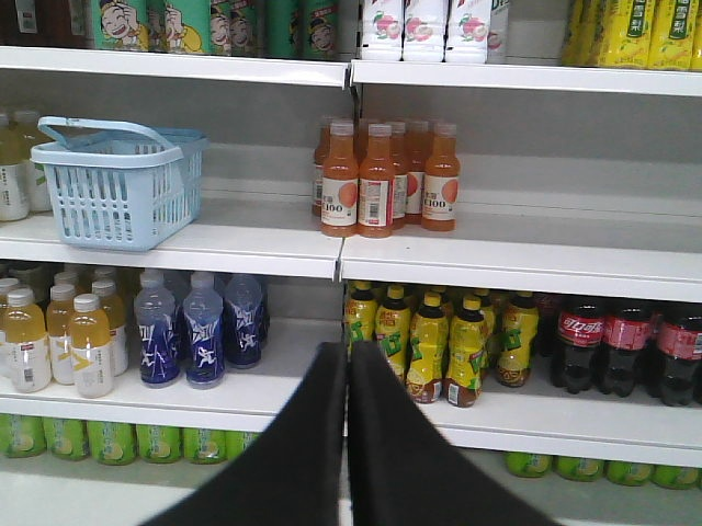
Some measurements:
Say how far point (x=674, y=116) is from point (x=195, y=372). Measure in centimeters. 106 centimetres
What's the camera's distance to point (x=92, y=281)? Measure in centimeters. 107 centimetres
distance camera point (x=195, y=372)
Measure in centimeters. 102 centimetres
